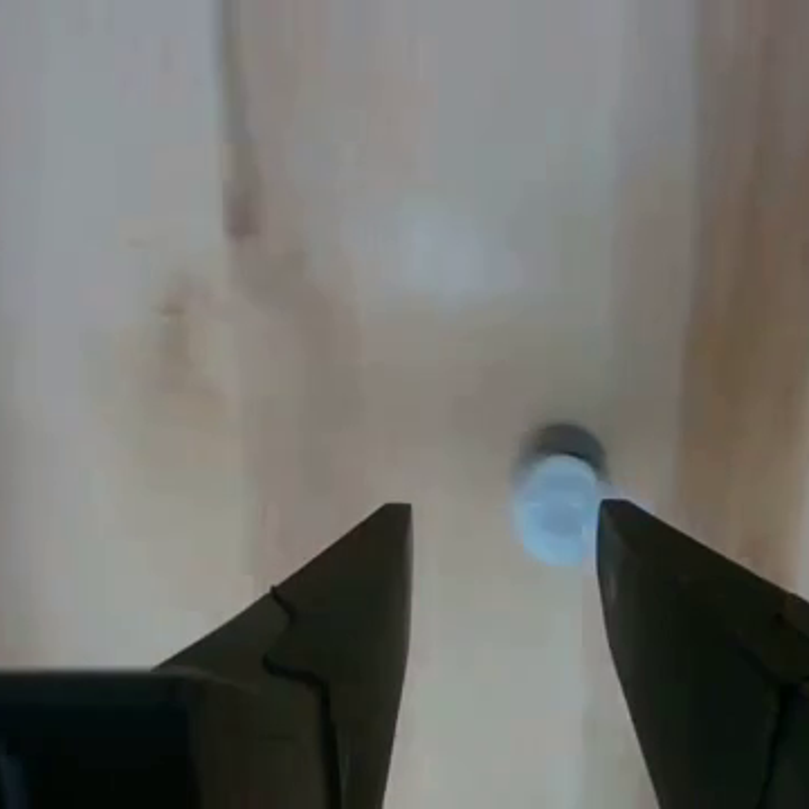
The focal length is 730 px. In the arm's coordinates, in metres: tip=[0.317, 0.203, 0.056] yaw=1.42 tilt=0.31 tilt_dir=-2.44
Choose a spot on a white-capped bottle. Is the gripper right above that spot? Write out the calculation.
White-capped bottle: pixel (556, 500)
Spot straight below the gripper: (529, 501)
Offset right in the image ≈ 0.005 m
Offset up in the image ≈ 0.001 m
Image right, in the arm's axes = (cos(yaw), sin(yaw)) = (cos(1.42), sin(1.42)) = (0.150, 0.989)
Image up, in the arm's axes = (-sin(yaw), cos(yaw)) = (-0.989, 0.150)
Move = offset right × image right + offset up × image up = 0.005 × (0.150, 0.989) + 0.001 × (-0.989, 0.150) = (0.000, 0.005) m
Goal = tip + move = (0.317, 0.203) + (0.000, 0.005) = (0.317, 0.208) m
Length of the move = √(0.000² + 0.005²) = 0.005 m
Lined up (within 0.02 m)? 0.005 < 0.02, so yes
